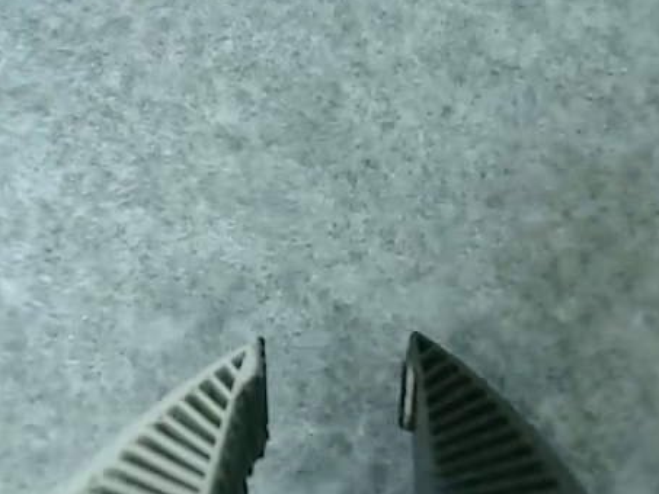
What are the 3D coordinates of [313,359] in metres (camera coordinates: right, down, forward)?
(-0.004, 0.025, 0.145)

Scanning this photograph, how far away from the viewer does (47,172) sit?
0.147 meters

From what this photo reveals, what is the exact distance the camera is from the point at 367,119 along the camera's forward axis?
0.151m

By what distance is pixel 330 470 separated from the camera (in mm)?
144

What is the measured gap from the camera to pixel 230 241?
0.481ft

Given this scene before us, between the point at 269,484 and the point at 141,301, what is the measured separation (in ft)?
0.160

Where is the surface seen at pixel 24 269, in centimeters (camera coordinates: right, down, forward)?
(-6.6, 0.5, 14.5)

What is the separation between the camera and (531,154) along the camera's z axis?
0.497ft

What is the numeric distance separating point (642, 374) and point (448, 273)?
0.049 meters

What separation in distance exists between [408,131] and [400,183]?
0.040ft

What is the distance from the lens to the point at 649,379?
0.486 feet

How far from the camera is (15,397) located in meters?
0.142

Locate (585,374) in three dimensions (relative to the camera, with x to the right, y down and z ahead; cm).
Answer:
(5.8, 2.9, 14.8)

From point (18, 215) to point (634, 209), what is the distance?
13.8cm

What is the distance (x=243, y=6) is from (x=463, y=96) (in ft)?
0.180

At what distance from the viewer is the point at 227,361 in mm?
116

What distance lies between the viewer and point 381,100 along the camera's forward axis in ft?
0.498

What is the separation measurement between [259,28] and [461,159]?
0.055m
